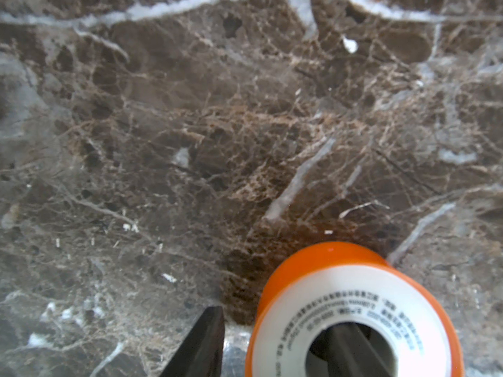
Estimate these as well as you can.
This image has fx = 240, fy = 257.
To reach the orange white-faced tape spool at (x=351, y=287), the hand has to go right.
